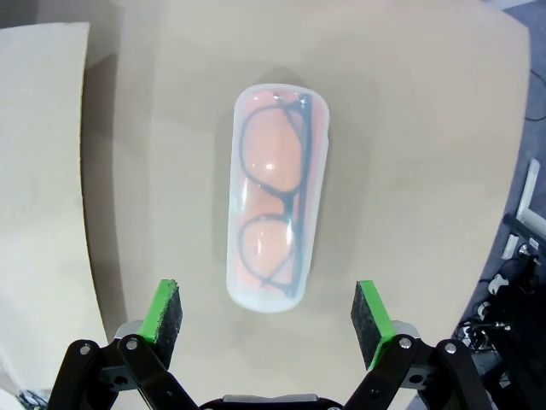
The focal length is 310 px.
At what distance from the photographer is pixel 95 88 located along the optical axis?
7.95 inches

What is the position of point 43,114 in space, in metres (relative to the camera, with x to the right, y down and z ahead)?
(-0.160, -0.067, 0.164)

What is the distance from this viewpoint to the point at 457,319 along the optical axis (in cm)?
26.2

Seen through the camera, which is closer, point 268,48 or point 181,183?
point 268,48

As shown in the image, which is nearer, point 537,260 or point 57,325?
point 57,325

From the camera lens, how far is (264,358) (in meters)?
0.286

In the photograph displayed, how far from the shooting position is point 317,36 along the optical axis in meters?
0.187

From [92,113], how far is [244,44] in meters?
0.132

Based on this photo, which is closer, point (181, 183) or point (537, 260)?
point (181, 183)

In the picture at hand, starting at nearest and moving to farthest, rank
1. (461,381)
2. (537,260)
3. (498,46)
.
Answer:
(461,381)
(498,46)
(537,260)

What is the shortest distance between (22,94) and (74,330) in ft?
0.673

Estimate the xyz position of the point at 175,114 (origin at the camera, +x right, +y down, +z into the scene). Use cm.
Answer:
(-7.1, -7.0, 20.9)

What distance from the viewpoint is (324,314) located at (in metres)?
0.263

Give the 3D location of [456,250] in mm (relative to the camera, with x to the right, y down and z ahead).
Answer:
(161, 35, 236)

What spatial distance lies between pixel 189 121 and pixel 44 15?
0.183 m

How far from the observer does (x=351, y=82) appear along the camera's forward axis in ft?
0.645

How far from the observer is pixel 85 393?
6.9 cm

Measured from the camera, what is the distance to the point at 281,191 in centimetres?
22.1

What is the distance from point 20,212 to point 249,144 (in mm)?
183

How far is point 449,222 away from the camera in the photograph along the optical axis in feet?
0.748

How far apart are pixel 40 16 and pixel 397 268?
391mm

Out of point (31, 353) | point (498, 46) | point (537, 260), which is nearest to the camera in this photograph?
point (498, 46)

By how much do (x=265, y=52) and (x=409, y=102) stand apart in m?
0.109
